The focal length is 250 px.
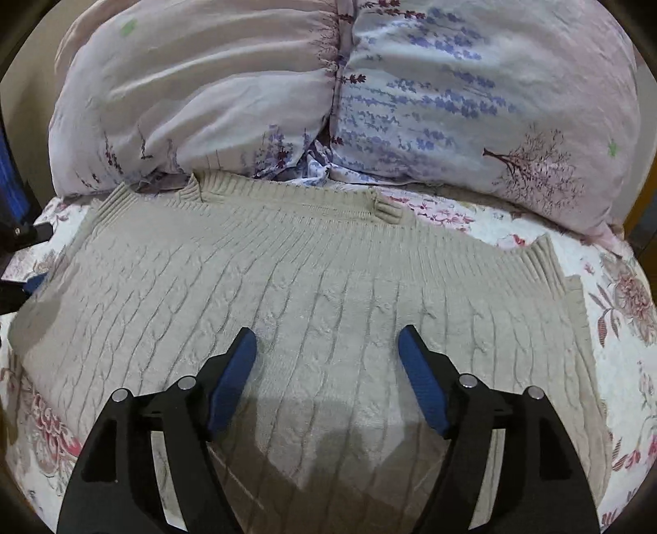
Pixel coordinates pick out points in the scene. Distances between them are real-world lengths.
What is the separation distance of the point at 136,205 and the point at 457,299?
304 mm

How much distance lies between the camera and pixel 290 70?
17.6 centimetres

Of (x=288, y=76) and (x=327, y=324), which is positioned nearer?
(x=327, y=324)

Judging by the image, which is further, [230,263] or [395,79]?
[395,79]

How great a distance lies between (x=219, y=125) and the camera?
18.3 centimetres

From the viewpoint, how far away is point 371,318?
123 mm

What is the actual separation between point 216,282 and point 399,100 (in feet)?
0.661

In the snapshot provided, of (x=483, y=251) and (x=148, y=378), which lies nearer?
(x=148, y=378)

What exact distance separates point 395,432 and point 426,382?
0.026 metres

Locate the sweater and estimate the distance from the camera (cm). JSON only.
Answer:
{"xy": [288, 267], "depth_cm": 14.7}

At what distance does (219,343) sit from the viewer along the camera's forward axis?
0.358 feet

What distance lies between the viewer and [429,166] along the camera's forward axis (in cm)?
21.0

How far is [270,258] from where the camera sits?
15.3cm

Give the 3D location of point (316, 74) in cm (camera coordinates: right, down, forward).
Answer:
(-1.0, -17.8, 18.5)

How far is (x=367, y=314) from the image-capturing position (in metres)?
0.124

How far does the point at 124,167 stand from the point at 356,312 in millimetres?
297

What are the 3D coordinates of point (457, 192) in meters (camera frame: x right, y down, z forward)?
(0.138, -0.079, 0.236)

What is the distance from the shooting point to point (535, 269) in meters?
0.141
